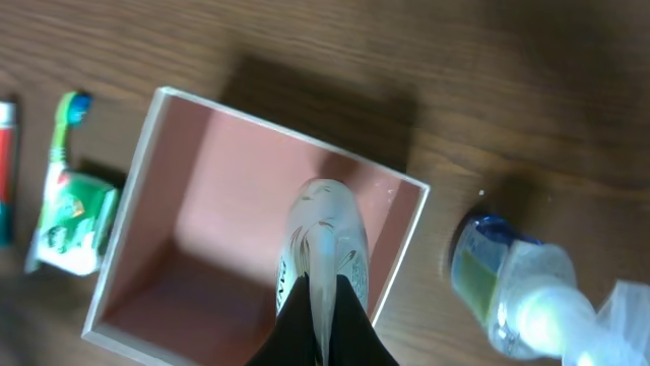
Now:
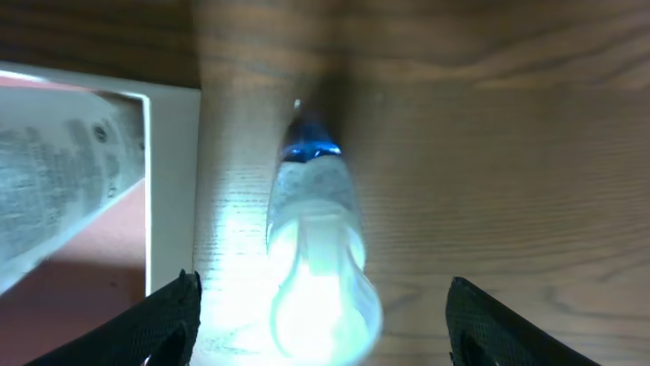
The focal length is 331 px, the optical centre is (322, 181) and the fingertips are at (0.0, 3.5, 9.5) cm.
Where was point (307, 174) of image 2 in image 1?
[541, 255]
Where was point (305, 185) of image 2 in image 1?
[538, 262]
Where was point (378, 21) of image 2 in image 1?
[563, 144]
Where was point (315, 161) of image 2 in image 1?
[546, 246]
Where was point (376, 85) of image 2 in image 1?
[548, 191]
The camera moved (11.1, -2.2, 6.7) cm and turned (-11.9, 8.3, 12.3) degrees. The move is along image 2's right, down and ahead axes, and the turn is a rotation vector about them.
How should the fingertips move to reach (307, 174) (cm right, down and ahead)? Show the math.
Same point in image 1: (541, 255)
Lens distortion: small
Without the rotation = (541, 255) rotated by (11.9, -8.3, -12.3) degrees = (479, 144)
Parallax in x = 479 - 307 = 172 px
Pixels from centre = 479 - 322 = 157 px
Depth = (focal length * move right - pixels from centre * move ahead) / parallax = (331 * 11.1 - 157 * 6.7) / 172 = (3674.1 - 1051.9) / 172 = 2622.2 / 172 = 15.2 cm
Right of the camera = (x - centre x) * depth / focal length = (307 - 322) * 15.2 / 331 = -0.7 cm
Down from the camera = (y - centre y) * depth / focal length = (174 - 181) * 15.2 / 331 = -0.3 cm
From the fingertips = (right, down, depth) - fingertips = (-0.7, -0.3, 15.2) - (0.0, 3.5, 9.5) = (-0.7, -3.8, 5.7) cm
Between the fingers? no
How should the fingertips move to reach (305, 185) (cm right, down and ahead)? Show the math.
Same point in image 1: (538, 262)
Lens distortion: small
Without the rotation = (538, 262) rotated by (11.9, -8.3, -12.3) degrees = (477, 150)
Parallax in x = 477 - 305 = 172 px
Pixels from centre = 477 - 322 = 155 px
Depth = (focal length * move right - pixels from centre * move ahead) / parallax = (331 * 11.1 - 155 * 6.7) / 172 = (3674.1 - 1038.5) / 172 = 2635.6 / 172 = 15.3 cm
Right of the camera = (x - centre x) * depth / focal length = (305 - 322) * 15.3 / 331 = -0.8 cm
Down from the camera = (y - centre y) * depth / focal length = (185 - 181) * 15.3 / 331 = 0.2 cm
From the fingertips = (right, down, depth) - fingertips = (-0.8, 0.2, 15.3) - (0.0, 3.5, 9.5) = (-0.8, -3.3, 5.8) cm
Between the fingers? no
